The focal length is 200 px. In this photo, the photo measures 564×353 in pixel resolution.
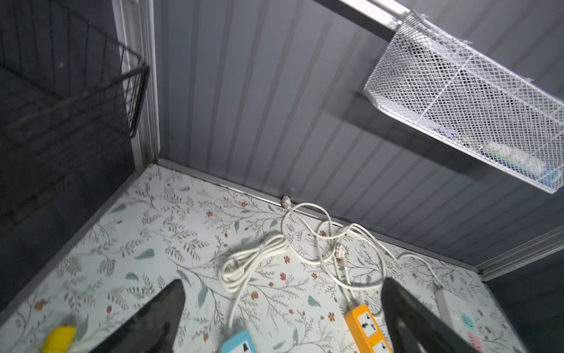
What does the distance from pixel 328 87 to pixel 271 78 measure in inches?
4.72

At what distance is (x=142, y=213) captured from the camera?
424mm

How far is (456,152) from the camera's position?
1.568 feet

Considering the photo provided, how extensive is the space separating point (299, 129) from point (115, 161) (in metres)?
0.429

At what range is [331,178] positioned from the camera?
1.844 feet

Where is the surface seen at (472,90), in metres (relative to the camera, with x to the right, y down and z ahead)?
(0.323, -0.136, 0.335)

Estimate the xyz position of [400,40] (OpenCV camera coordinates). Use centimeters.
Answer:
(18.9, -20.4, 31.7)

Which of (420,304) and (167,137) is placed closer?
(420,304)

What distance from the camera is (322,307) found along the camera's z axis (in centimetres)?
43.1

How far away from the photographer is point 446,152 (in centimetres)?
48.0

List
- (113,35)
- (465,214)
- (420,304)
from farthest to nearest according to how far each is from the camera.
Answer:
(465,214) → (113,35) → (420,304)

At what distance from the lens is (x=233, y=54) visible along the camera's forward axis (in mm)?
393

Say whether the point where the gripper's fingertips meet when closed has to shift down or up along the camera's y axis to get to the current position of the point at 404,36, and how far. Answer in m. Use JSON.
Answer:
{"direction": "up", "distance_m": 0.257}

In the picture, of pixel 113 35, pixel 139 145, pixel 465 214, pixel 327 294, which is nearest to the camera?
pixel 113 35

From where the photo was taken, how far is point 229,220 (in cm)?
48.9

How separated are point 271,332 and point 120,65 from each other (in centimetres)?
55.5

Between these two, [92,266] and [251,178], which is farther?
[251,178]

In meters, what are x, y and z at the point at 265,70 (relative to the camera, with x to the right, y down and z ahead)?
(-0.035, -0.203, 0.406)

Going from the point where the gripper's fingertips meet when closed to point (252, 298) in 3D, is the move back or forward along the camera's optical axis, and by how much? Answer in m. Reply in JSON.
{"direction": "forward", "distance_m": 0.300}

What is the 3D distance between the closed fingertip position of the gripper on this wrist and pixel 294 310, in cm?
37.5

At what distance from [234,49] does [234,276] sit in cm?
41.4

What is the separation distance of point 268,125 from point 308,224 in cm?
28.1

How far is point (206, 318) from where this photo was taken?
34.7 centimetres

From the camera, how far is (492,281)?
722 mm

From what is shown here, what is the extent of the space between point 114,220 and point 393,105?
1.833 feet

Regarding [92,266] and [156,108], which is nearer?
[92,266]

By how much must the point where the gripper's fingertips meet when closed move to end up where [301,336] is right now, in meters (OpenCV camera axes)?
(0.038, 0.236, 0.285)
